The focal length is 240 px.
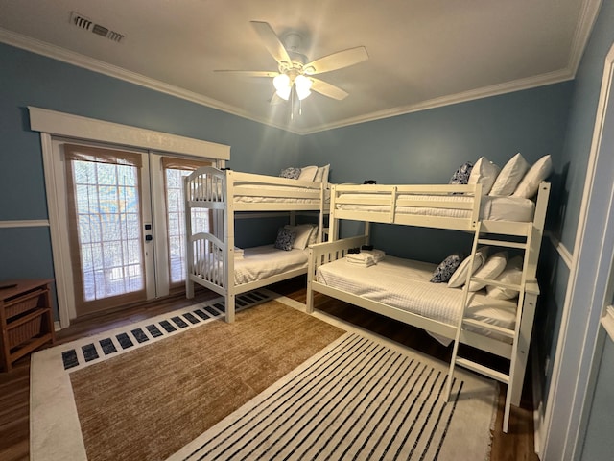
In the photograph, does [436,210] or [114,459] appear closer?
[114,459]

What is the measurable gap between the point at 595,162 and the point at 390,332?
81.1 inches

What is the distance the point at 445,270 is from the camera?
2482 mm

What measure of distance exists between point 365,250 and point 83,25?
3462 mm

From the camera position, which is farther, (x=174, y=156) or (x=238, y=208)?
(x=174, y=156)

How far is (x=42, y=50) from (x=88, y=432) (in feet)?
10.2

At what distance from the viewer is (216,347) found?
224cm

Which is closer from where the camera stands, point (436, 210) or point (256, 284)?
point (436, 210)

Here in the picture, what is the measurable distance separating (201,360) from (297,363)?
0.81 metres

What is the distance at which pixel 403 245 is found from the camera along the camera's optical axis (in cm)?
352

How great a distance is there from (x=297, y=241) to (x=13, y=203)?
3.08m

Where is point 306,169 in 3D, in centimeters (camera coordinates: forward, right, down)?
(393, -1, -98)

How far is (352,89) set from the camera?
2902 mm

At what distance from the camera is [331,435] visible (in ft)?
4.75

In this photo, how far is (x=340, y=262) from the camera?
3084 millimetres

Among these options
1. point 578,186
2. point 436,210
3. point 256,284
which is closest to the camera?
point 578,186

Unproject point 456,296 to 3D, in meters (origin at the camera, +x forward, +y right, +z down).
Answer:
(2.11, 1.29, 0.57)

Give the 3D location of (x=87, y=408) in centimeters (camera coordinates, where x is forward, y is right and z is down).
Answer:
(158, -141, 115)

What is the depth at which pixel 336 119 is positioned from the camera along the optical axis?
156 inches

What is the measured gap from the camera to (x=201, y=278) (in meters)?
3.09

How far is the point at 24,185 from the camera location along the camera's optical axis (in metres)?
2.24

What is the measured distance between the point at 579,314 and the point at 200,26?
2.94 metres

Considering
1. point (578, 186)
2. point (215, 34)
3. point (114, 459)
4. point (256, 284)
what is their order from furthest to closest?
point (256, 284) > point (215, 34) > point (578, 186) > point (114, 459)
